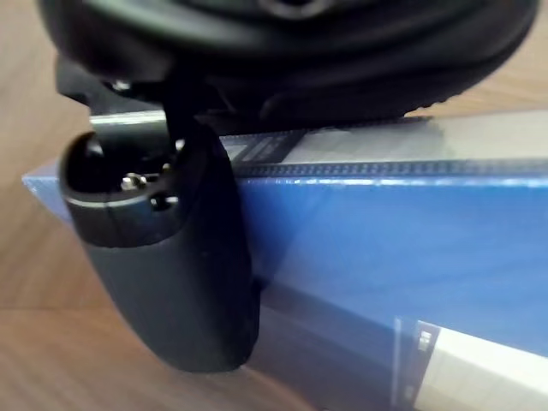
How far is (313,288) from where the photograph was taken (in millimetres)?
82

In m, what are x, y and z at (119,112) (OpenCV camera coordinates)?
(-0.031, -0.019, 0.050)

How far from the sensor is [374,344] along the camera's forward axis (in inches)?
3.31

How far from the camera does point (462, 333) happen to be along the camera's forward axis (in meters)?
0.066

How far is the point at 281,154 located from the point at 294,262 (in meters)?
0.033

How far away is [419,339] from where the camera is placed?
74mm

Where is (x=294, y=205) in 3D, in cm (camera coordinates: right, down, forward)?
(0.4, -0.1, 6.6)

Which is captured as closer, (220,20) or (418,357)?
(220,20)

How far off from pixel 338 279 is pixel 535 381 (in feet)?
0.175

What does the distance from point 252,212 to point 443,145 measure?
0.050 metres

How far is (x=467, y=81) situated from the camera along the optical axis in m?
0.059

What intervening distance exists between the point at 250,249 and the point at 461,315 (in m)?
0.060

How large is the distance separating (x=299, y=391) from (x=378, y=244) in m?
0.099

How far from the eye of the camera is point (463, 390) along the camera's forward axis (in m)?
0.074

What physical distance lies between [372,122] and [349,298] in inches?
2.00

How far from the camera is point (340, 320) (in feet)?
0.274

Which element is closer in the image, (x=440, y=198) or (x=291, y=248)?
(x=440, y=198)

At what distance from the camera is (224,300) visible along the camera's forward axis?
6.6 cm

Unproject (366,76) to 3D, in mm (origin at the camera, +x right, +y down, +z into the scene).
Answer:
(18, -27, 52)

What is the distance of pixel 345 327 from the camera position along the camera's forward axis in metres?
0.084
